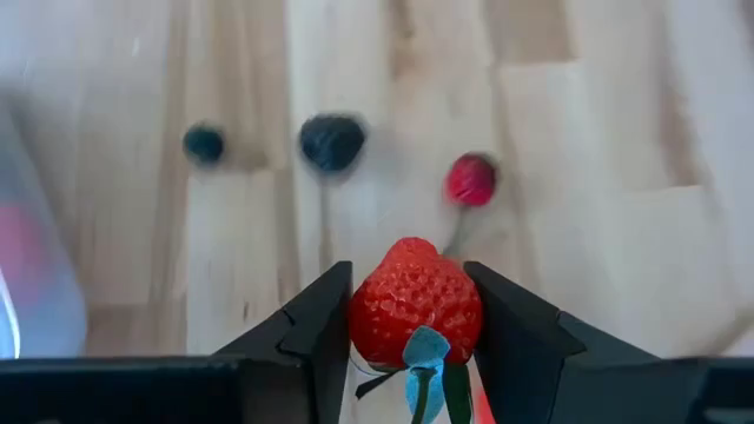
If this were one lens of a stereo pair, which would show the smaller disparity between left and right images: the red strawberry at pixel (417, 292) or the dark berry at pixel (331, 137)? the dark berry
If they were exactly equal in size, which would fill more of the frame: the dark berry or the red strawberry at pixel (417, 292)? the red strawberry
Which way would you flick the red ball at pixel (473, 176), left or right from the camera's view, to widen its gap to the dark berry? right
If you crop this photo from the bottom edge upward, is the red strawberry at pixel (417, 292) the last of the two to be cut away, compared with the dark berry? no
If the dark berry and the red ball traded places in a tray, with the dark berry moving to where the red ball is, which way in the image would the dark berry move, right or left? right
